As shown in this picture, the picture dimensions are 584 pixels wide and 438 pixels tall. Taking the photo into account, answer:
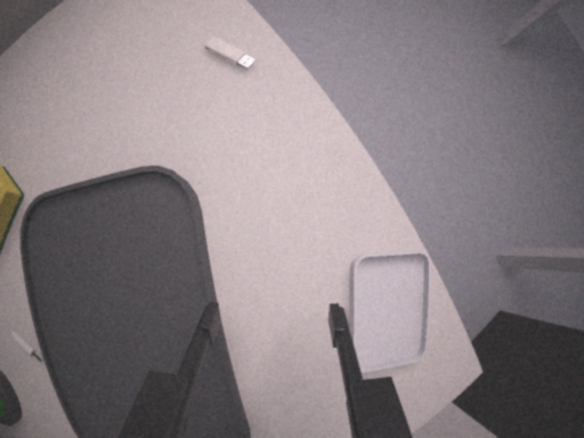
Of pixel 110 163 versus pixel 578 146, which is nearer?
pixel 110 163

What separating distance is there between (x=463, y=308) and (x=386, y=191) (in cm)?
128.0

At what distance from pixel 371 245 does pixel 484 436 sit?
0.47 metres

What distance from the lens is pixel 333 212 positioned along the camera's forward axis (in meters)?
0.23

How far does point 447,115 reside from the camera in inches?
48.07

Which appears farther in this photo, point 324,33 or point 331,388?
point 324,33

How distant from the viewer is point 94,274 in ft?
0.66

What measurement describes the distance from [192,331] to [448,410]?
56.2cm

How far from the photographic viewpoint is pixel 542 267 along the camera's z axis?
89.5 cm

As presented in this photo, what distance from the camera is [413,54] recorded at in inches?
48.46

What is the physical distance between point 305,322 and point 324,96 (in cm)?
19.9

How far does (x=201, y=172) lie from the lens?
0.729 ft

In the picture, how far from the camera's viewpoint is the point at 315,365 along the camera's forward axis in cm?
22.1

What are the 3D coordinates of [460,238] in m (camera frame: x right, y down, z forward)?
(0.805, 0.096, 1.176)

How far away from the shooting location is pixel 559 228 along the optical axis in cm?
128.7

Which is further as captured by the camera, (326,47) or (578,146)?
(578,146)

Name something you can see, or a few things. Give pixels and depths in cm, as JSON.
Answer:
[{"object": "tray", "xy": [390, 308], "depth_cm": 22.8}, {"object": "plug", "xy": [229, 53], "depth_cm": 22.5}]

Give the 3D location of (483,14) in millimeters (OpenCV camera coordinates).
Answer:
(1442, -1545, 1364)
